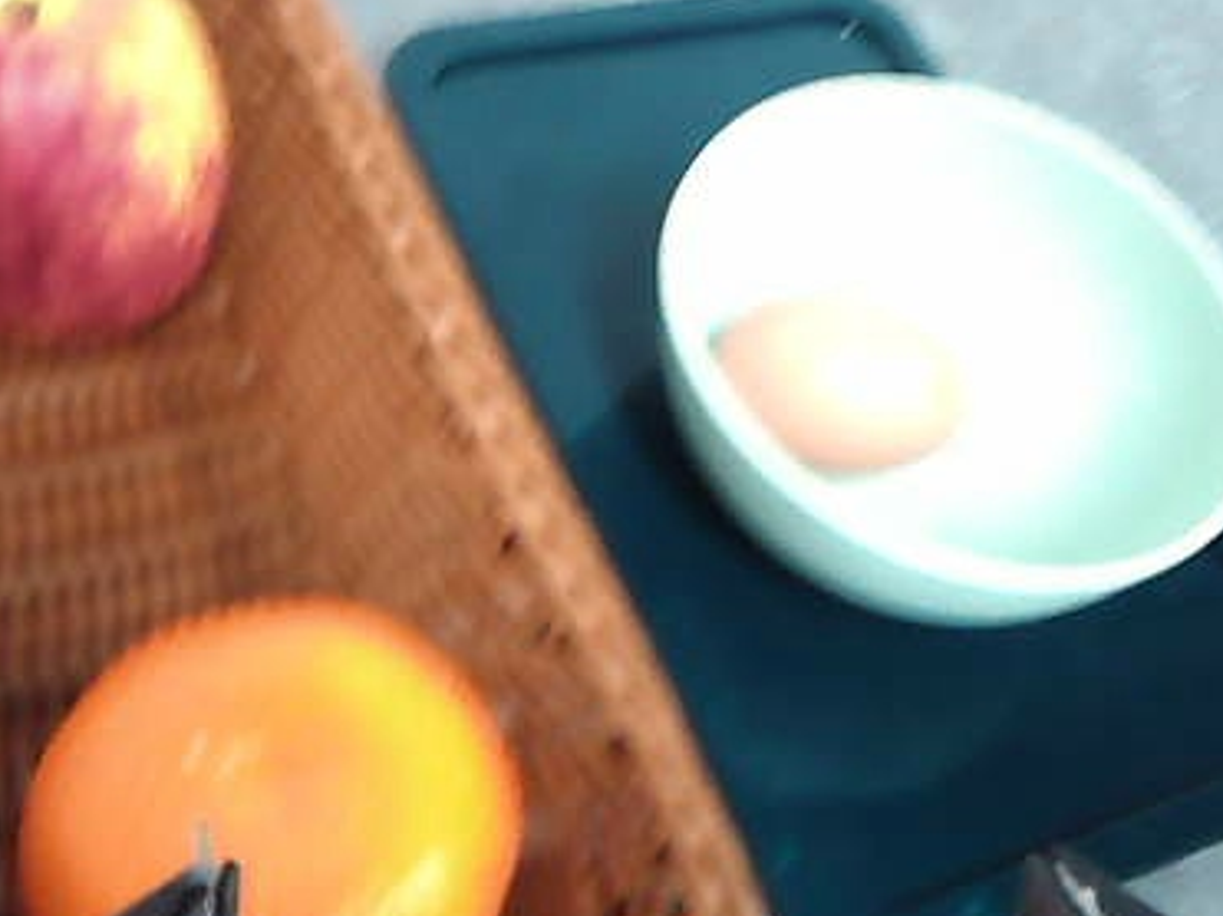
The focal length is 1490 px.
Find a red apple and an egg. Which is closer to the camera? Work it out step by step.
Red apple: at (28, 84), depth ≈ 26.7 cm
Egg: at (855, 387), depth ≈ 33.8 cm
Comparison: 26.7 < 33.8
Answer: red apple
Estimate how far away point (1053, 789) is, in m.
0.338
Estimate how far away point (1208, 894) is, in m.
0.337
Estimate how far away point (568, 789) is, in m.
0.259
